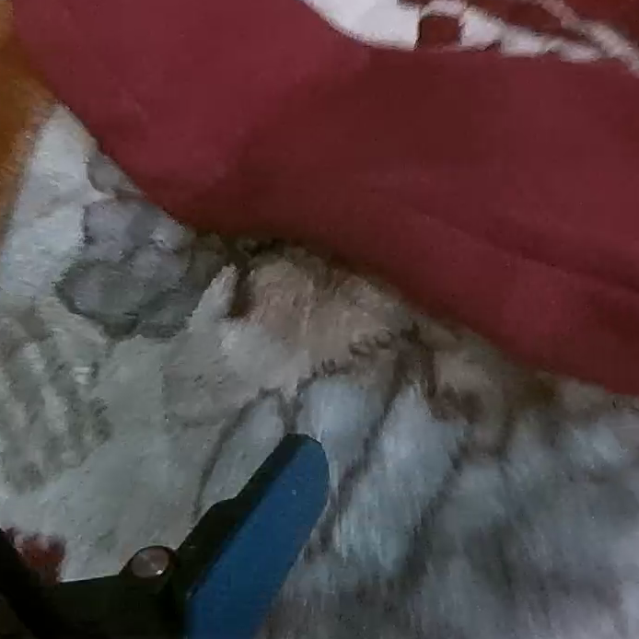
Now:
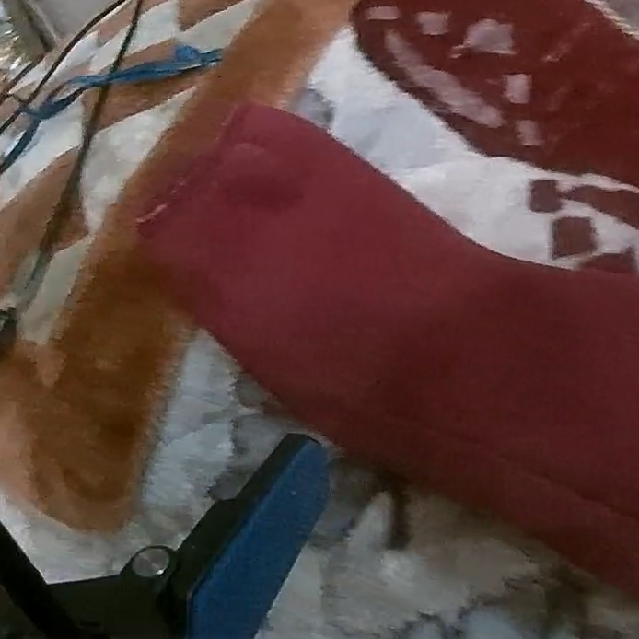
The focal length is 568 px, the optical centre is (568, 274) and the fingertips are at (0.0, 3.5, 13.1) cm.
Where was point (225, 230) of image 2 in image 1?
[95, 4]
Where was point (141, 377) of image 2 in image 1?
out of view
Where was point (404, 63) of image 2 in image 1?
out of view
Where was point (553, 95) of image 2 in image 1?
out of view
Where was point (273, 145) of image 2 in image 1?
out of view
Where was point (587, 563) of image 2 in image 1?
[460, 319]
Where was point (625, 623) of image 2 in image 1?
[479, 382]
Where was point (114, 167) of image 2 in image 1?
out of view
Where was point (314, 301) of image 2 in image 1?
[175, 73]
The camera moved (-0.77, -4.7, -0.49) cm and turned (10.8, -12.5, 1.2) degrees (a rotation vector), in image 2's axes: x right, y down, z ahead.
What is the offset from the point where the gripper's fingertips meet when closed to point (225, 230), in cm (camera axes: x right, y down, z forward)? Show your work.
In image 1: (95, 4)
Lens distortion: too large to triangulate
Depth by eye: about 18.0 cm
Right of the camera: about -12.5 cm
Down from the camera: about -1.6 cm
From the fingertips = (right, down, depth) - fingertips = (-12.5, -1.6, 18.0) - (0.0, 3.5, 13.1) = (-12.5, -5.1, 4.9) cm
Would closing now pinch that exact spot? no
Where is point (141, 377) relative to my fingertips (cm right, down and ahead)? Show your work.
In image 1: out of view, so can't triangulate
Depth by eye: about 15.7 cm
Right of the camera: about -15.1 cm
Down from the camera: about 3.7 cm
From the fingertips = (right, down, depth) - fingertips = (-15.1, 3.7, 15.7) - (0.0, 3.5, 13.1) = (-15.1, 0.2, 2.6) cm
Would closing now pinch that exact spot? no
